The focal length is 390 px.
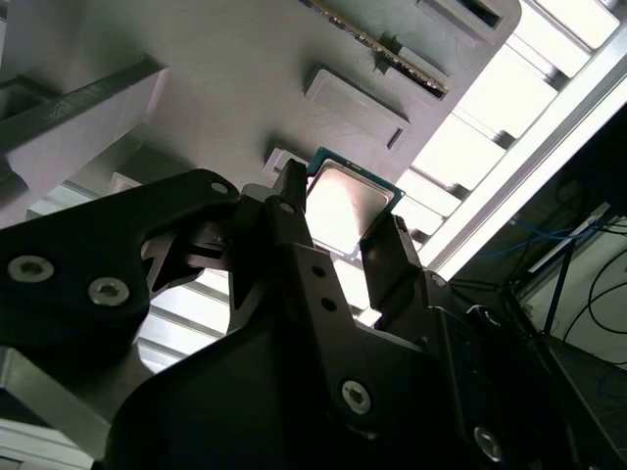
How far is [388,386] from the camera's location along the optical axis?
7.5 centimetres

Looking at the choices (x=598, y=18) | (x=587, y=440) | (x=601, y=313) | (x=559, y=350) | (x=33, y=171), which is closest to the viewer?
(x=587, y=440)

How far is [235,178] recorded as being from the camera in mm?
235

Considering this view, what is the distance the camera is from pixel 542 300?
1.223 m

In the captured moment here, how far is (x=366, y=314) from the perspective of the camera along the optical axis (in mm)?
304

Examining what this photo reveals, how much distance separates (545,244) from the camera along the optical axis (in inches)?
49.12

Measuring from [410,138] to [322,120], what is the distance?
0.052 metres

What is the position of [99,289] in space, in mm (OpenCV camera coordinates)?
(-37, 10, 66)

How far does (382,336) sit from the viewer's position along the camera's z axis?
0.287 feet

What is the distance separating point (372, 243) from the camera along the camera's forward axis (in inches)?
6.08

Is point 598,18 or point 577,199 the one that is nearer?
point 598,18

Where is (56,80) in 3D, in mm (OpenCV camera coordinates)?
(-137, -81, 204)

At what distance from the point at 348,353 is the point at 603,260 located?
4.550ft

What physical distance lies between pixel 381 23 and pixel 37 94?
181 mm

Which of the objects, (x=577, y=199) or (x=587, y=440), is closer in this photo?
(x=587, y=440)

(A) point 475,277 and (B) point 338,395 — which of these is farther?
(A) point 475,277

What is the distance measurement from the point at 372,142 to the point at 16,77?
0.195 meters

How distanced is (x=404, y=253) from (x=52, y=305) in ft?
0.336

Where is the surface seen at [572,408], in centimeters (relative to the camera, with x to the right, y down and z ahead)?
(6.0, 4.1, 8.8)

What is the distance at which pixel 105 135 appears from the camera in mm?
164

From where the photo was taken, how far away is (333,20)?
0.183 m

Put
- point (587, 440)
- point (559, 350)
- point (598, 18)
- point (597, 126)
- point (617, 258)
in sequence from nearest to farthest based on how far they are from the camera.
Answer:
point (587, 440) → point (598, 18) → point (597, 126) → point (617, 258) → point (559, 350)

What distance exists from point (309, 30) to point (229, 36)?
0.040 metres
